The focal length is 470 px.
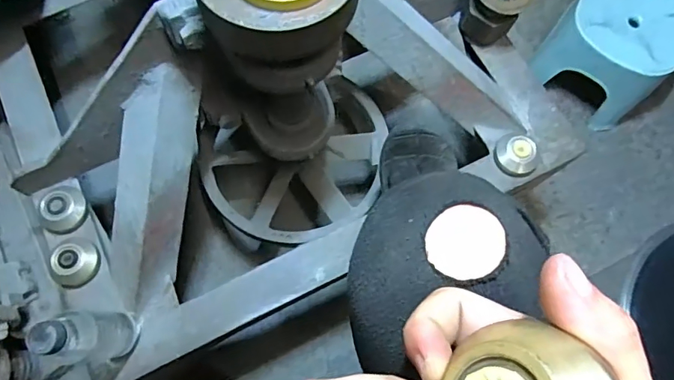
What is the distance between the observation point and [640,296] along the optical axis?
0.846 m

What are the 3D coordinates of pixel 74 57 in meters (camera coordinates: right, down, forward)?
(-0.582, -0.294, 1.037)

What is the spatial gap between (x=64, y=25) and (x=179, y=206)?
661 millimetres

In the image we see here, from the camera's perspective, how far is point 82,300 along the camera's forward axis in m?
0.599

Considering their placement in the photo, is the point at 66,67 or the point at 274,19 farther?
the point at 66,67

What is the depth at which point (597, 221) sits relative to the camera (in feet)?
3.027

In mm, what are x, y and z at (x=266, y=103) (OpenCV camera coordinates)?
(-93, -113, 619)

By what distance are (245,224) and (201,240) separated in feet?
0.658

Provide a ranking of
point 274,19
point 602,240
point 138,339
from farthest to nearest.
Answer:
point 602,240 > point 138,339 > point 274,19

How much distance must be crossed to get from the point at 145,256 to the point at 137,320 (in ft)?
0.272

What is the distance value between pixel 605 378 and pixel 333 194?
60.9 cm

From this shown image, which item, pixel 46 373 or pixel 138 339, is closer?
pixel 138 339

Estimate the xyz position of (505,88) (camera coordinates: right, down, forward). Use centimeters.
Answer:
(25.0, -15.0, 70.1)

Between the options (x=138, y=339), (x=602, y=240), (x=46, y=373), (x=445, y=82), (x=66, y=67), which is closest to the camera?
(x=138, y=339)

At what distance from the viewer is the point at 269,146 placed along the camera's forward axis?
2.074 ft

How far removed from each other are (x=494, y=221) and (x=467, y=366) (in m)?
0.089

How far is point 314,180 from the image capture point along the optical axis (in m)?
0.749

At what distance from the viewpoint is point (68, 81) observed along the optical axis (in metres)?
1.043

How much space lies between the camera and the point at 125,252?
587 millimetres

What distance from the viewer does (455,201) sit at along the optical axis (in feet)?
0.751

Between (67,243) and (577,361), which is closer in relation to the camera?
(577,361)

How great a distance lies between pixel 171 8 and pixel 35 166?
290 mm

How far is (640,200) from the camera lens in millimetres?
935
